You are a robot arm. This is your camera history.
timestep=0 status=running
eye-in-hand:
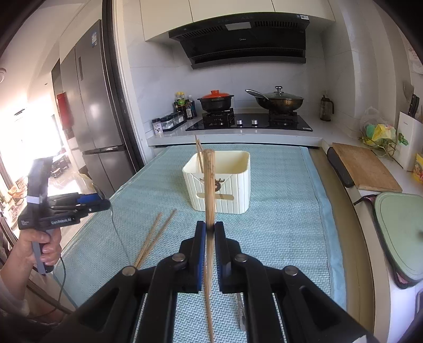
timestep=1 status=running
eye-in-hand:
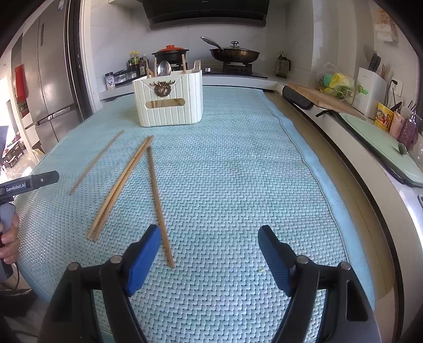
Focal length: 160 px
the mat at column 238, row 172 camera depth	0.239 meters.
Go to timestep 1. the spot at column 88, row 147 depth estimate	0.327 meters.
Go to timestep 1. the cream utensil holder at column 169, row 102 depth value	0.329 meters.
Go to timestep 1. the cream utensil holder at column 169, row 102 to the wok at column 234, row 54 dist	0.708 meters.
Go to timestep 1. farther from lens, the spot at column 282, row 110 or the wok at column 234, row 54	The wok at column 234, row 54.
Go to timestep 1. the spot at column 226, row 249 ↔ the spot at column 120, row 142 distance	0.324 meters.
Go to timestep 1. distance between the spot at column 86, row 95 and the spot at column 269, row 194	1.070 meters.
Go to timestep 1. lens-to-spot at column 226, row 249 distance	0.154 meters.
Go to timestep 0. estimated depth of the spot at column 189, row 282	0.064 meters.
